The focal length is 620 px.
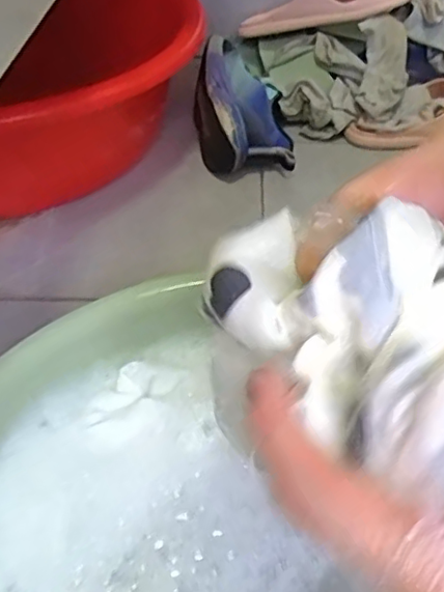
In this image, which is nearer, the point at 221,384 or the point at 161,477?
the point at 221,384

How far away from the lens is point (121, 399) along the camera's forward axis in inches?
17.05

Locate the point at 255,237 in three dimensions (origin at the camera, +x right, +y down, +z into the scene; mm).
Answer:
(15, -25, 260)

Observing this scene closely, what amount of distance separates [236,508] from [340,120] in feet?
1.945

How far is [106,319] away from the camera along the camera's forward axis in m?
0.435

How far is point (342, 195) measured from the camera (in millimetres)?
253

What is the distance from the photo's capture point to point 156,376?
1.453ft

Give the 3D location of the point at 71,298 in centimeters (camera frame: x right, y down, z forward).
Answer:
(-14.7, -0.2, 65.1)

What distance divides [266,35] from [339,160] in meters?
0.253

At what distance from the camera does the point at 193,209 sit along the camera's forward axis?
2.354 feet

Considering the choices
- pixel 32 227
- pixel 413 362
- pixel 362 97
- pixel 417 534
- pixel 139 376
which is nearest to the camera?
pixel 417 534

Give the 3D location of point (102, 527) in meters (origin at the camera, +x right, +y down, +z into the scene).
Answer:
(-0.064, 0.125, 0.376)

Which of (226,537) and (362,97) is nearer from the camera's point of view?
(226,537)

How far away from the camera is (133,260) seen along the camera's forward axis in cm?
67.1

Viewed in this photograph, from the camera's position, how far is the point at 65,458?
0.403 meters

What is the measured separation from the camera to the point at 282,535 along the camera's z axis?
15.04 inches

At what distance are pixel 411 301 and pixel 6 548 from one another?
0.282 metres

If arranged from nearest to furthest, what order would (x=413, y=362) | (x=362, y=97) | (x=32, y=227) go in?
(x=413, y=362) → (x=32, y=227) → (x=362, y=97)

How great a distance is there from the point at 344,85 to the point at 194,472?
0.616 meters

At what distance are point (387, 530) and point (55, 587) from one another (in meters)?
0.250

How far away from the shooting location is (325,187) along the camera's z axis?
2.562 ft

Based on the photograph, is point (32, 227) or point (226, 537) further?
point (32, 227)

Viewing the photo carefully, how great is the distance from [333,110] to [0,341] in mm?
507
